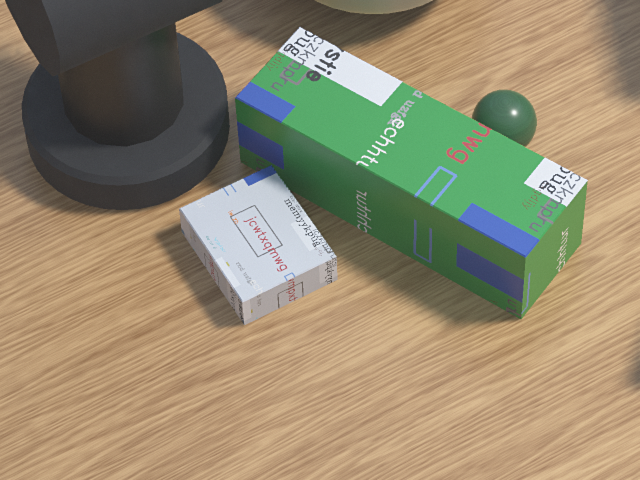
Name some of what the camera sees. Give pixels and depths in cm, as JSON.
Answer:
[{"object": "box", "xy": [412, 171], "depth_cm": 154.8}]

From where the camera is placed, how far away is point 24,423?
1.531m

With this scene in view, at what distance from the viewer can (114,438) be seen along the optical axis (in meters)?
1.524

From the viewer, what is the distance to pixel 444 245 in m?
1.558

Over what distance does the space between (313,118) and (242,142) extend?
6.8 cm

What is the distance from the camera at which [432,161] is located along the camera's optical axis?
1.552m

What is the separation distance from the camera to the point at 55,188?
5.342 feet

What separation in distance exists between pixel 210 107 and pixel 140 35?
123 millimetres

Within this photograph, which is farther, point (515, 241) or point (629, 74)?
point (629, 74)

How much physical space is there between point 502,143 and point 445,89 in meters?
0.126

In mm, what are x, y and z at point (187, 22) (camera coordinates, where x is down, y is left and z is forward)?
(-149, 91, 1714)

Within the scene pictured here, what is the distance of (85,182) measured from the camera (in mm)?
1600

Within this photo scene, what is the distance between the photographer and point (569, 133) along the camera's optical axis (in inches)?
64.94

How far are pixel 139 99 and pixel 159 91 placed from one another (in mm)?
15

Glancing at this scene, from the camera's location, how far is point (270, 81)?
5.224 feet

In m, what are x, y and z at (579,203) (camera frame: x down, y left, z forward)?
(-0.023, -0.161, 1.551)

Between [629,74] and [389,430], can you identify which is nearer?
[389,430]
